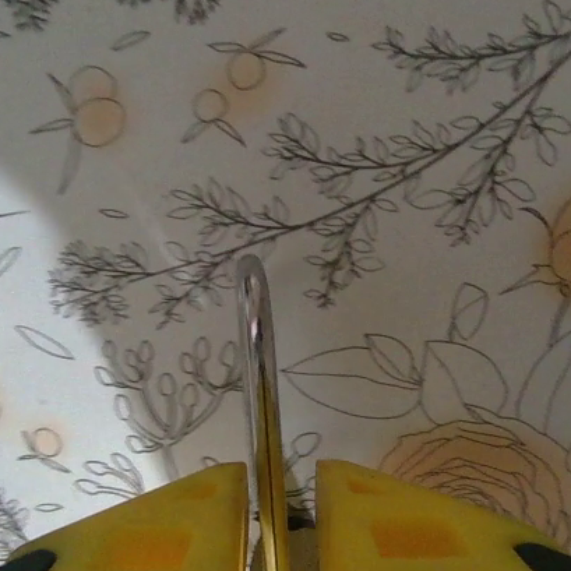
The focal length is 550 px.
What is the forward (approach-axis) distance from the jaw tips to the metal hasp @ (253, 299) in centimeters? Answer in JSON.
Answer: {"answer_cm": 2.3}
How do I reposition the tool tip sideways and up or down so it's aimed at the metal hasp @ (253, 299) in centimeters? Answer in JSON. Use signs: + is right and up.
Answer: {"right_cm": -0.5, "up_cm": 2.5}
